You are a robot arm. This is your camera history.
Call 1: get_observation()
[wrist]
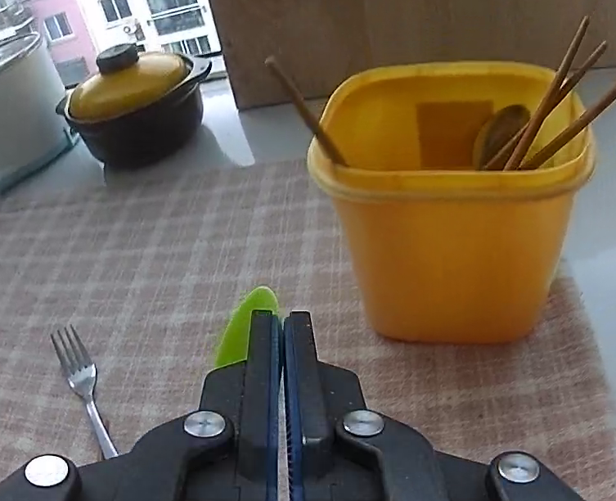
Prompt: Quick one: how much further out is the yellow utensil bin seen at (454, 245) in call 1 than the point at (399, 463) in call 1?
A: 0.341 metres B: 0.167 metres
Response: B

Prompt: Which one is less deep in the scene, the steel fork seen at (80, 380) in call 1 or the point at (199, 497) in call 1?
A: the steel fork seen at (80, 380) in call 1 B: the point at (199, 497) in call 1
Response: B

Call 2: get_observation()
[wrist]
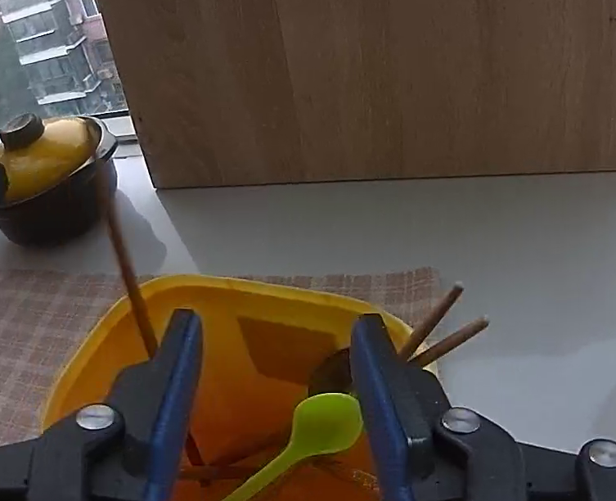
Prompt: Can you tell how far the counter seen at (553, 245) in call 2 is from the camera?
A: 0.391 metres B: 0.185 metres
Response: A

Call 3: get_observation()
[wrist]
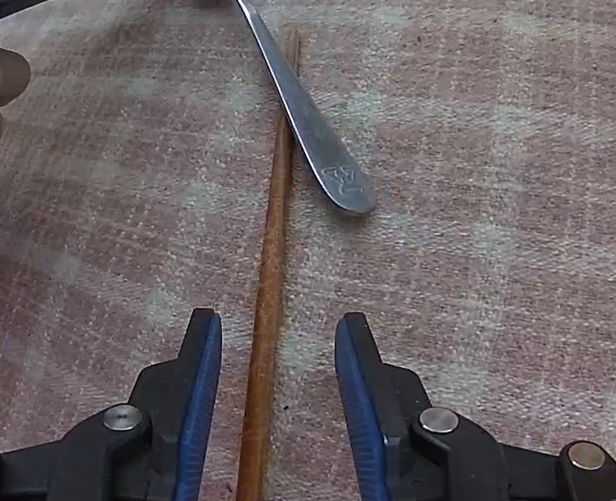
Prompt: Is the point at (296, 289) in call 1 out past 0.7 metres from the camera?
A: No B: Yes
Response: A

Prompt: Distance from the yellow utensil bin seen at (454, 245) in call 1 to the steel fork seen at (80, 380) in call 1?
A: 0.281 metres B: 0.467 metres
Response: A

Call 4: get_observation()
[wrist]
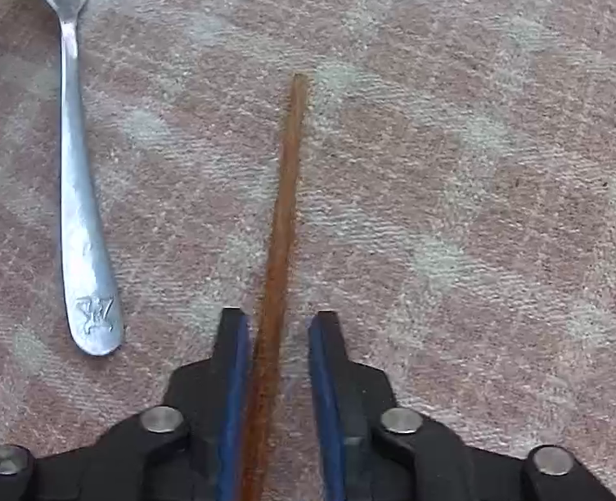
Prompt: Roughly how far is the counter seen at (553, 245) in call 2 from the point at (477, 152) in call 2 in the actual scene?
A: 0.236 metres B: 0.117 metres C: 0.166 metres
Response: B

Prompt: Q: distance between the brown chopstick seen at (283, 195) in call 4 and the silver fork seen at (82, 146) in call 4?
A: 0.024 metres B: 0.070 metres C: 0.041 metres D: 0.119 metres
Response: B

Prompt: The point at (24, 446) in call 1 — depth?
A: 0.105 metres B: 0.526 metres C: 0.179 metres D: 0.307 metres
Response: D

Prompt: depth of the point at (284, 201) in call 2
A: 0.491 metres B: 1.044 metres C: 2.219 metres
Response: A

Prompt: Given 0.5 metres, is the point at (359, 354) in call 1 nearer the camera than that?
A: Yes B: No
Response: A

